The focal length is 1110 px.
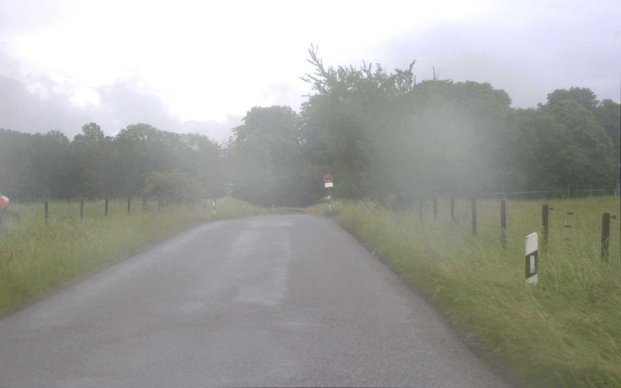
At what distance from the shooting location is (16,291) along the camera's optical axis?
14.3m

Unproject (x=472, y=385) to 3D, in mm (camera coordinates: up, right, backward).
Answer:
(-1493, 1261, -8511)

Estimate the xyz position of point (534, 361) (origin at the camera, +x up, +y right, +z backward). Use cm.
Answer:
(-137, 182, -890)

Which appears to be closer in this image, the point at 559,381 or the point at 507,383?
the point at 559,381

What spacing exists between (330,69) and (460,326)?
146ft

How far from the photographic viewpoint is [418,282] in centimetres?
1743

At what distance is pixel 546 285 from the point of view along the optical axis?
457 inches

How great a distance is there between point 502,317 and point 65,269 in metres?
10.00

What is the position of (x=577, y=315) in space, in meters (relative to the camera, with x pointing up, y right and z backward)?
(-1.08, 2.32, -9.58)

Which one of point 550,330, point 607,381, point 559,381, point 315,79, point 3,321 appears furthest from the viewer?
point 315,79

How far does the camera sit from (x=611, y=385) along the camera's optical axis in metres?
7.30

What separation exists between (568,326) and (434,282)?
23.5 feet

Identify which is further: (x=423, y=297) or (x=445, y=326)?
(x=423, y=297)

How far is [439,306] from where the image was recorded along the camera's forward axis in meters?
14.2

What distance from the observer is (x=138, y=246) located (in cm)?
2488

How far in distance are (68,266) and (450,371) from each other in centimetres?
1038

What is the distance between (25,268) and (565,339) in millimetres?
8021

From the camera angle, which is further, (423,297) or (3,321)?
(423,297)

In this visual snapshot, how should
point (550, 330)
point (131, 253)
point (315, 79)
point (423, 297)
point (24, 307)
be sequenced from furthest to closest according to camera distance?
1. point (315, 79)
2. point (131, 253)
3. point (423, 297)
4. point (24, 307)
5. point (550, 330)

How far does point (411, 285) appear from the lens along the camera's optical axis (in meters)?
16.4

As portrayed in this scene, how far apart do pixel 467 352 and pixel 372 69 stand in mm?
47309

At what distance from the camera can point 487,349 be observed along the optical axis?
1084 centimetres

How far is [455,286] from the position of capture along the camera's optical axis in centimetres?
1458
